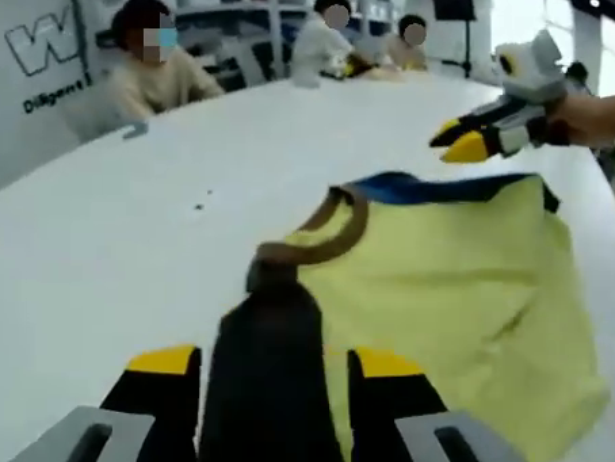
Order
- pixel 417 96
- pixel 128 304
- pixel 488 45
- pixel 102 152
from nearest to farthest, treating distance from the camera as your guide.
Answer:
pixel 128 304 < pixel 102 152 < pixel 417 96 < pixel 488 45

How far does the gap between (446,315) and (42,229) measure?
45.4 cm

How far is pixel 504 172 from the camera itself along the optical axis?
37.8cm

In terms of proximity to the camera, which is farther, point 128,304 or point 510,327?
point 128,304

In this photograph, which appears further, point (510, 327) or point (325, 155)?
point (325, 155)

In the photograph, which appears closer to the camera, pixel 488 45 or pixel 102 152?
pixel 102 152

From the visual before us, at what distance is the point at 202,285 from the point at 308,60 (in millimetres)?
1374

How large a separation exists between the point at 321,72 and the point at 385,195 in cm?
100.5

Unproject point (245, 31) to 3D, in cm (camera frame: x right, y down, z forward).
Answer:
(-55.1, -197.9, 232.2)

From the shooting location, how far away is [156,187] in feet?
1.092

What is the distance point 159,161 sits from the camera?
40.0cm

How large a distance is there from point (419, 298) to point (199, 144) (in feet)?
1.370

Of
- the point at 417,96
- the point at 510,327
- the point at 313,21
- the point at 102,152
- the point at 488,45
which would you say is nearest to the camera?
the point at 510,327

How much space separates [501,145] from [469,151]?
3.5 cm

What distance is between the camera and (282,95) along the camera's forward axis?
744 mm

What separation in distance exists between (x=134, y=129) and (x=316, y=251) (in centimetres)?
59.3

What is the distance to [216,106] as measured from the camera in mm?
672

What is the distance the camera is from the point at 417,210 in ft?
0.861

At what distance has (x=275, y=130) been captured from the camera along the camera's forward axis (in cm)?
48.8

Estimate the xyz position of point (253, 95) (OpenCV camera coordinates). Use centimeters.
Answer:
(-14.7, -39.3, 76.1)

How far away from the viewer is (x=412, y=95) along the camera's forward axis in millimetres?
796

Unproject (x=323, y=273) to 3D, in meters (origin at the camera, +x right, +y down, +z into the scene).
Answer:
(0.012, 0.032, 0.219)

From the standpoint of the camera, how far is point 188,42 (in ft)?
6.523
